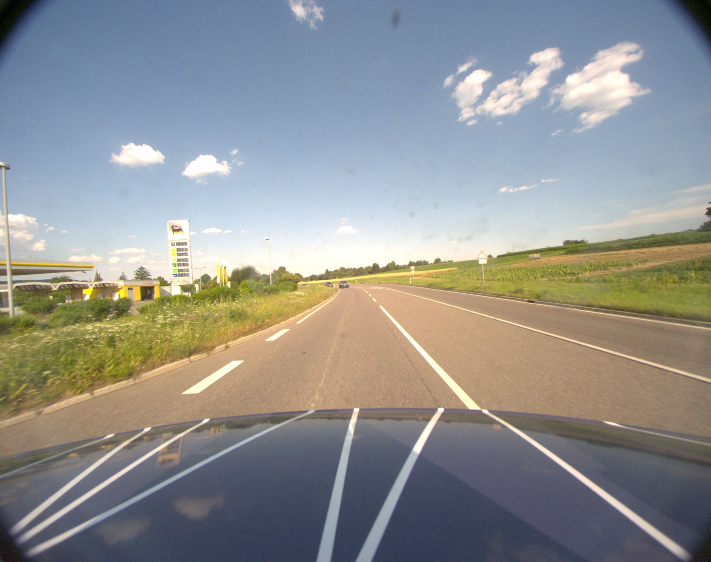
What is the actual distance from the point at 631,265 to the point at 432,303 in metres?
36.6

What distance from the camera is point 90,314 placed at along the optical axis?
1338 cm

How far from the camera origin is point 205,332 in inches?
274

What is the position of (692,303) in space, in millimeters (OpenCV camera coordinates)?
(10640, 625, 7918)

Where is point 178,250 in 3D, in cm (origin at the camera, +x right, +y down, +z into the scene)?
(-1357, -254, 1904)

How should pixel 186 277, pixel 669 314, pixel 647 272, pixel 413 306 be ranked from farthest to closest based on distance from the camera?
pixel 647 272
pixel 186 277
pixel 413 306
pixel 669 314

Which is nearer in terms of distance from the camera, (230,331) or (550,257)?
(230,331)

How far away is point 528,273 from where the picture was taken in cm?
3692

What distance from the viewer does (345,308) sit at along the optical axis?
48.8ft

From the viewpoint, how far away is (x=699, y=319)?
20.9 ft

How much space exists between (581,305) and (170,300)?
23.3m

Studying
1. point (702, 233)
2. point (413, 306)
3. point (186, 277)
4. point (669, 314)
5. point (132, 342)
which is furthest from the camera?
point (702, 233)

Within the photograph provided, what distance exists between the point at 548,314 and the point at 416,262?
1361 inches

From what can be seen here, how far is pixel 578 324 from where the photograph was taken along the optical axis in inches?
297

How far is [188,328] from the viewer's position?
23.1 feet

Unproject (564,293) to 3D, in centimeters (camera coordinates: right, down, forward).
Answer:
(978, 46, 1175)

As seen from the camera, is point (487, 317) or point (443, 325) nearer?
point (443, 325)

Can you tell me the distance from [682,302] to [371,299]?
578 inches

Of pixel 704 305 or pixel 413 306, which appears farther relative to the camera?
pixel 413 306

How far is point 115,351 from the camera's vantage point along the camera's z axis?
196 inches

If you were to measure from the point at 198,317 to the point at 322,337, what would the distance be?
381cm

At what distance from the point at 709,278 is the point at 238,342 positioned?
28.4m

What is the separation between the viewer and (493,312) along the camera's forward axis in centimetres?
1047
